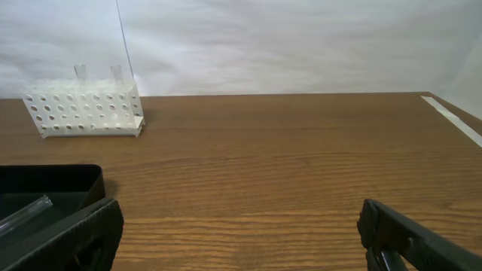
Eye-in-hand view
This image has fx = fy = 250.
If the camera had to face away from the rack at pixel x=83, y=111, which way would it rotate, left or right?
Right

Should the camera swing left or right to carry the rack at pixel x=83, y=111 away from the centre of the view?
Right

